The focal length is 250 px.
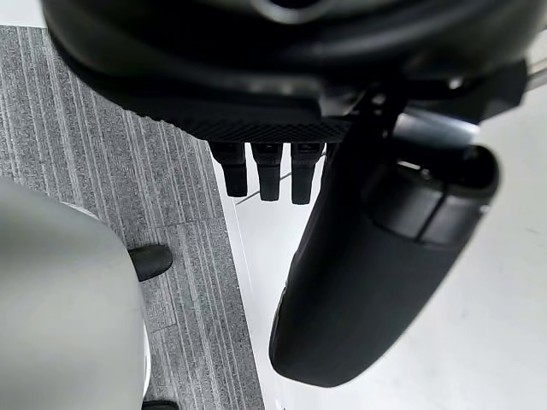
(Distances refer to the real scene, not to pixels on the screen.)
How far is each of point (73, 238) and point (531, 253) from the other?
0.858ft

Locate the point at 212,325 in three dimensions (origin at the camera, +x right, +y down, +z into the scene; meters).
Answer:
(-0.170, 0.251, 0.590)

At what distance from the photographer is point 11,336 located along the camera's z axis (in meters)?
0.108

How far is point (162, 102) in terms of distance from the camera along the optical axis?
0.052 m

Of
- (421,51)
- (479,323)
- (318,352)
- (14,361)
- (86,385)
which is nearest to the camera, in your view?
(421,51)

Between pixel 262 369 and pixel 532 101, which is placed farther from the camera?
pixel 262 369

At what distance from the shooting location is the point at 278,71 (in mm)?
45

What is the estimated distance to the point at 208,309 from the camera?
0.590m

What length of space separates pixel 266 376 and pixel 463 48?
26.17 inches

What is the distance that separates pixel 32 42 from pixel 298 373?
2.522ft

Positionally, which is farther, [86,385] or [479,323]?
[479,323]

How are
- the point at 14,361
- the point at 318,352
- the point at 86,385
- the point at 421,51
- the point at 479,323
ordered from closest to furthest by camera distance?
the point at 421,51 < the point at 318,352 < the point at 14,361 < the point at 86,385 < the point at 479,323

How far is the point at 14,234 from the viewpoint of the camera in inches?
5.01

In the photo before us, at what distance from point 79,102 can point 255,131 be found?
0.648 m

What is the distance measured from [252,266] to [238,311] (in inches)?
6.45

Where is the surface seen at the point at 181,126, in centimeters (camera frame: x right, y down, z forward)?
(-2.6, -2.3, 6.4)

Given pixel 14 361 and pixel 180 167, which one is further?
pixel 180 167

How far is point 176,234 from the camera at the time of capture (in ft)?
1.897

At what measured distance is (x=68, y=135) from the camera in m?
0.507

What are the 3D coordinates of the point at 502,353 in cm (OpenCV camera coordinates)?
(13.2, 8.3, 15.4)

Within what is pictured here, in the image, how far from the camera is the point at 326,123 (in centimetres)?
6.1

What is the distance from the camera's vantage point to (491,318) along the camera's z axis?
0.157 metres

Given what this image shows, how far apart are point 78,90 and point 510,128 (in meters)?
0.699
